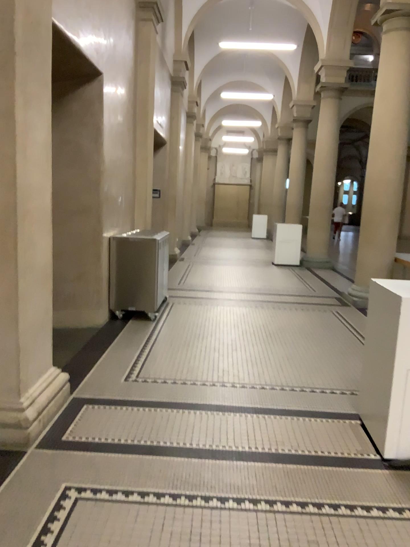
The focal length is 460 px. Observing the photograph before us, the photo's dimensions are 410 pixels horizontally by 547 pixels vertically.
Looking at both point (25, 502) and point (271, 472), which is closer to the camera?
point (25, 502)

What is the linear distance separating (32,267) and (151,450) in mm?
1298

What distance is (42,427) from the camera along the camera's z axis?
2840mm

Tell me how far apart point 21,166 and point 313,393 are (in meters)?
2.65

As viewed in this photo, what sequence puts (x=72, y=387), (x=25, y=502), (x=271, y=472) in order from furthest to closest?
(x=72, y=387)
(x=271, y=472)
(x=25, y=502)

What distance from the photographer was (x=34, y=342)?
9.44 ft

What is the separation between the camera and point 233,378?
3850mm

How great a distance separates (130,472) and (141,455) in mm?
174

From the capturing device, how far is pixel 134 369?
13.0 ft

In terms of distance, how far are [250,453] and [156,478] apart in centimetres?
60

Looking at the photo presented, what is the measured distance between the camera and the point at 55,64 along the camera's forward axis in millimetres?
4105

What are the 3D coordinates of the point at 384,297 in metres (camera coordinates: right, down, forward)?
(1.10, 0.16, 2.83)

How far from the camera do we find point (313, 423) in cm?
311

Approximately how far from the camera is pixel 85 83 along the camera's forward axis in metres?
4.76

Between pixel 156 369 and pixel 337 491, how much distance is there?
1973mm

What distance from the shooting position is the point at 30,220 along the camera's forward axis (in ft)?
8.74

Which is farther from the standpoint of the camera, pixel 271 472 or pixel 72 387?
pixel 72 387

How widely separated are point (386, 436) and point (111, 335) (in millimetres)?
3067

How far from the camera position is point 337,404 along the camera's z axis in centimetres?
343

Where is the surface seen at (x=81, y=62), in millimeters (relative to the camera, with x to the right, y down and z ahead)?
(-1161, -1953, 4266)

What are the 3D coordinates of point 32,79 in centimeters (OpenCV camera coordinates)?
(-101, -112, 266)

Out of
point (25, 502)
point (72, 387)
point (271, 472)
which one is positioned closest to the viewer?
point (25, 502)

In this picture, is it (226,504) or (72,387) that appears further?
(72,387)
